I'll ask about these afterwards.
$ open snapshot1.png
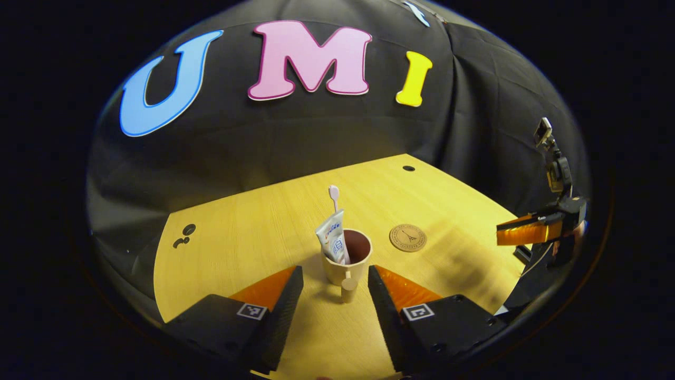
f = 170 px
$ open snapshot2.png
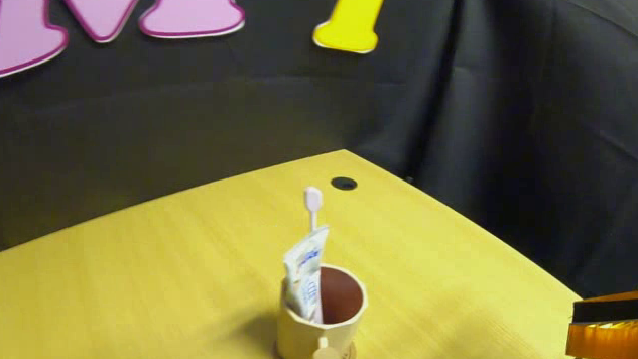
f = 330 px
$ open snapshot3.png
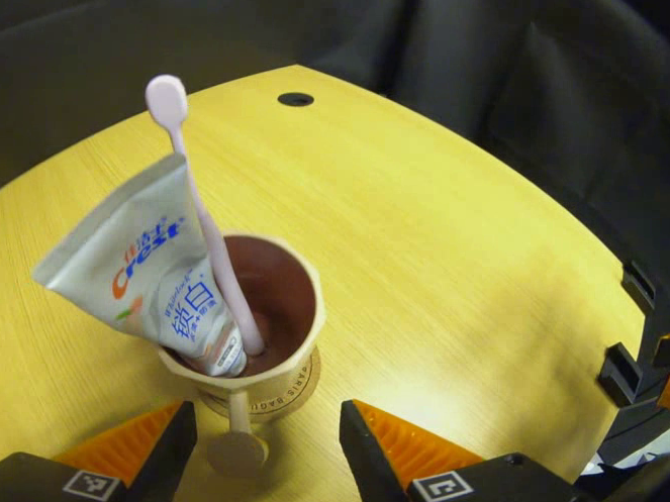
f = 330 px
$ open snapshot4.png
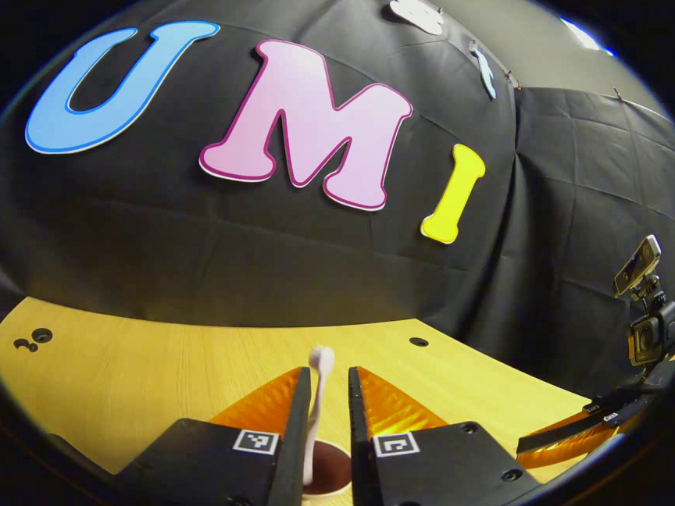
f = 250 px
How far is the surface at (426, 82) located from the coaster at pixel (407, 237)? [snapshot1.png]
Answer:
Best guess: 66.8 centimeters.
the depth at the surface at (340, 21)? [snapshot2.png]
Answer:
About 51.2 centimeters.
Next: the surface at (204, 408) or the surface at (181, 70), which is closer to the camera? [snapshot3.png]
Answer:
It's the surface at (204, 408).
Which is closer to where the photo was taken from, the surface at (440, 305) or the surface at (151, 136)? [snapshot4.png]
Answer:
The surface at (151, 136) is nearer.
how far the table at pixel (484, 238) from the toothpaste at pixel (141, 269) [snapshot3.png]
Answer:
Somewhere around 31.7 centimeters.
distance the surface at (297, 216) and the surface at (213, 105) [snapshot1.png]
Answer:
Estimated: 38.0 centimeters.
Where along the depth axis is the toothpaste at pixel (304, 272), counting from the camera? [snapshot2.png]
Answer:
Depth: 22.7 centimeters.
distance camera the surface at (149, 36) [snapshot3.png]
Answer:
Estimated at 26.5 centimeters.
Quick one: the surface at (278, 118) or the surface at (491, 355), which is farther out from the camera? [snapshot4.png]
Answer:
I'd go with the surface at (491, 355).
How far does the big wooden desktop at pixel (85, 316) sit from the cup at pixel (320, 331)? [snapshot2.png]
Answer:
~29.2 centimeters
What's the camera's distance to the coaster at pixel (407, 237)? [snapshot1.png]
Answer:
36.1 centimeters or so.
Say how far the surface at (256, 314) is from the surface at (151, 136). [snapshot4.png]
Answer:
That's roughly 37.9 centimeters.
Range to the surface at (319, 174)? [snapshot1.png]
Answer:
Close to 59.7 centimeters.
